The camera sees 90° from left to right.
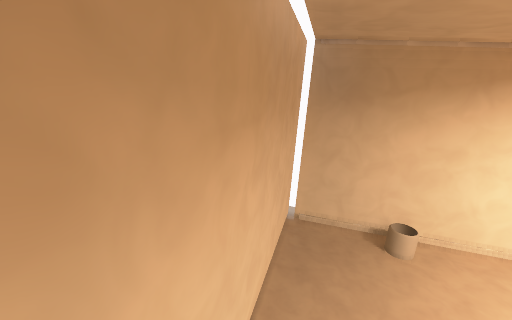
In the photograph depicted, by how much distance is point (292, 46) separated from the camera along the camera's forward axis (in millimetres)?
2510

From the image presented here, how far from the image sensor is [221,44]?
96.8 cm

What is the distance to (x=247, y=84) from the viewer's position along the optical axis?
133.2cm

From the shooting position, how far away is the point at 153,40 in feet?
1.997

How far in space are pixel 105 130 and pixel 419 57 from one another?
3778mm

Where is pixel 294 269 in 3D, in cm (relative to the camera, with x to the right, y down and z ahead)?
(45.0, 127.9, 298.7)

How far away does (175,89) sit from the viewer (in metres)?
0.722

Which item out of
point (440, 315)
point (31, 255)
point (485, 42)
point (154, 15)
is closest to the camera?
point (31, 255)

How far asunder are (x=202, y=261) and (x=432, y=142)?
3.523 m

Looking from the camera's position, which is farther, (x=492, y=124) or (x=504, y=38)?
(x=492, y=124)

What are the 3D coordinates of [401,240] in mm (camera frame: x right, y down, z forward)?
(1854, 1026, 3259)

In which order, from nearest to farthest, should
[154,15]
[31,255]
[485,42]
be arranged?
[31,255], [154,15], [485,42]

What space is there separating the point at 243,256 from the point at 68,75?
1.571 meters

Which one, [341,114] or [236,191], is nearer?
[236,191]

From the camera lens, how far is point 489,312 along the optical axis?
8.417 ft

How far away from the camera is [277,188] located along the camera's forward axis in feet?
9.300

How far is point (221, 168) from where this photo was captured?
1.141 metres

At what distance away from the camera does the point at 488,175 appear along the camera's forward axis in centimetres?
331.5

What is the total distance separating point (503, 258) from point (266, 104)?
4077 millimetres

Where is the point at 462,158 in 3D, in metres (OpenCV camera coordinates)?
(2.703, -0.020, 3.347)

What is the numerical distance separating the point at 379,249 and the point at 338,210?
76.7cm

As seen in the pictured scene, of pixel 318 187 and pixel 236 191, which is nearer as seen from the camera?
pixel 236 191

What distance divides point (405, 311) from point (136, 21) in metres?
3.159
